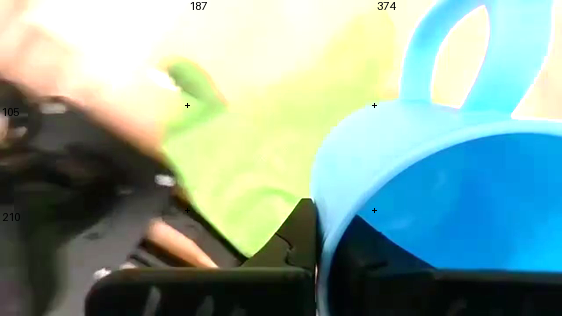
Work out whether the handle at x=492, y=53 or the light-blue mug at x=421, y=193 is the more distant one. The light-blue mug
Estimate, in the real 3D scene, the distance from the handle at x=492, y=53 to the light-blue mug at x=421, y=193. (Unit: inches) Approximately 2.9 in
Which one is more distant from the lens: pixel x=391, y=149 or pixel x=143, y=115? Pixel x=143, y=115
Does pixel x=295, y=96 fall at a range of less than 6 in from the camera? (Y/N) N
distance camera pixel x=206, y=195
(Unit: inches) Approximately 9.4 in
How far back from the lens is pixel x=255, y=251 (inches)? Approximately 9.8 in
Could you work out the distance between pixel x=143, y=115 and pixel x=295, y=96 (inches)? Approximately 5.4 in
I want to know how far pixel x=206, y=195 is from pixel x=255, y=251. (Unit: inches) Approximately 2.6 in
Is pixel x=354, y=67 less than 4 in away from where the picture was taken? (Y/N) N
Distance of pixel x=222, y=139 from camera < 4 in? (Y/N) N
